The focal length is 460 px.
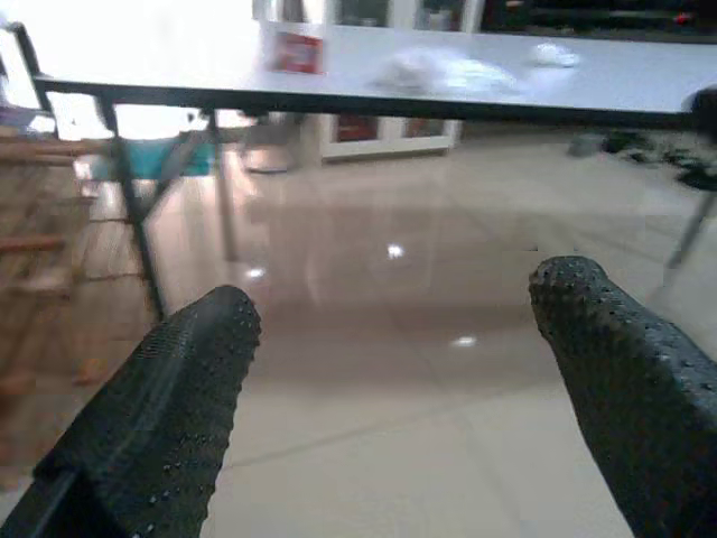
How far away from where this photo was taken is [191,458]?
6.6 centimetres

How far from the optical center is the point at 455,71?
0.590 meters

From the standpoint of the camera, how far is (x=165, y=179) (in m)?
0.794

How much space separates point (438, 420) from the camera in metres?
0.939

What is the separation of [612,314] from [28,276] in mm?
734

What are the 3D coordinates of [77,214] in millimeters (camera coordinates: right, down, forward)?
(-491, -95, 779)

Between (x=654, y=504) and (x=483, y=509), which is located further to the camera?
(x=483, y=509)

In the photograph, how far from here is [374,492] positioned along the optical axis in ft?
2.685

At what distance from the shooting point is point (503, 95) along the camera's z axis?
59.6 cm

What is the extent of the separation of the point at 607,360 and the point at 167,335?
0.073m

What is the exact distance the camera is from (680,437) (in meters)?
0.061

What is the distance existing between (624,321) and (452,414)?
3.075 feet

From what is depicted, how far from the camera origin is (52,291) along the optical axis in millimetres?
588

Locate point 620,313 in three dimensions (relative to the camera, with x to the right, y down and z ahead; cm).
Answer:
(4.4, 0.7, 7.7)

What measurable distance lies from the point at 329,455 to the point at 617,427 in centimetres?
86.7

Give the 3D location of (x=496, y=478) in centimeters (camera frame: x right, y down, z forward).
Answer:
(25.0, 39.0, 85.1)

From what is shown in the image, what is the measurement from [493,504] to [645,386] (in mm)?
875

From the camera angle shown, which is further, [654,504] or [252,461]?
[252,461]

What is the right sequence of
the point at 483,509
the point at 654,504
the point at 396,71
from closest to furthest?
1. the point at 654,504
2. the point at 396,71
3. the point at 483,509

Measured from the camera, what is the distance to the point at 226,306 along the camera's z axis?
0.094 meters

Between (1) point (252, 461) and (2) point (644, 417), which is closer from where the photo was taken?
(2) point (644, 417)

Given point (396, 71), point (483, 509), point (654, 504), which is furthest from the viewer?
point (483, 509)

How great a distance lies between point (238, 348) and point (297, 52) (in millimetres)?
610
